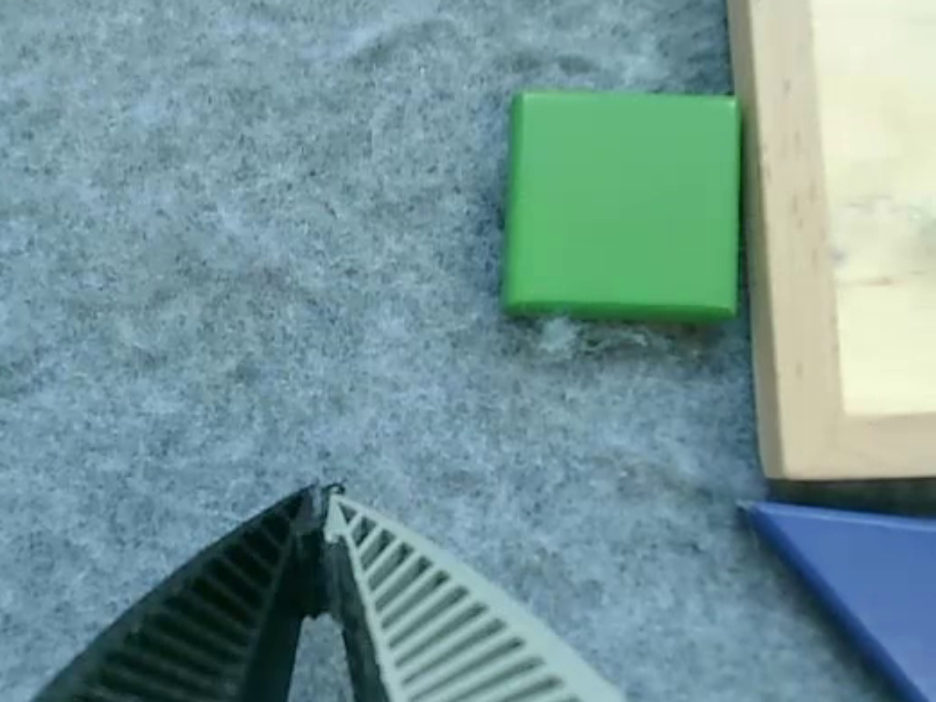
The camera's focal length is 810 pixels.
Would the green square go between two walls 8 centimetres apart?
Yes.
